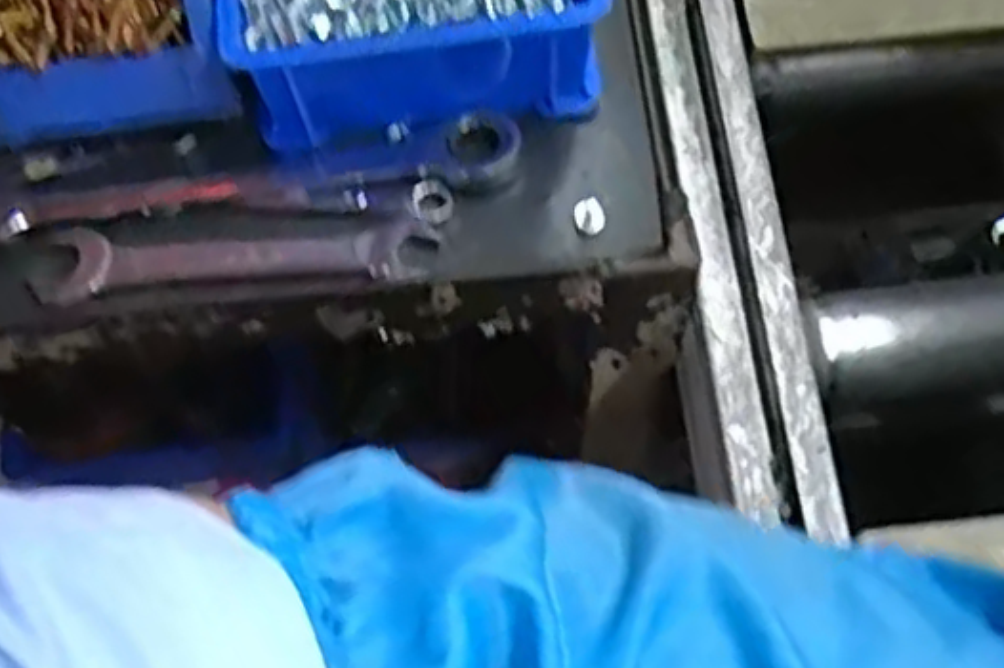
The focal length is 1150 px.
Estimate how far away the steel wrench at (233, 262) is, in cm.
45.4
